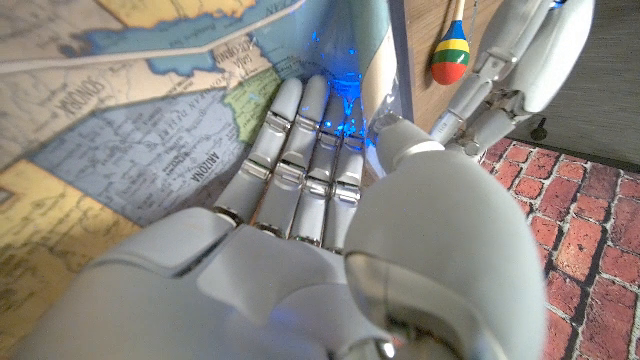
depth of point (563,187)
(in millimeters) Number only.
679

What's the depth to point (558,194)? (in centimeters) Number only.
66.4

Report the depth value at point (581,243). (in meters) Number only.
0.547

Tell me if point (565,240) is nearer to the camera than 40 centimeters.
No.

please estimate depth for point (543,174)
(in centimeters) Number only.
73.3

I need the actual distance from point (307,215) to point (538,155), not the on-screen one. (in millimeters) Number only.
1046

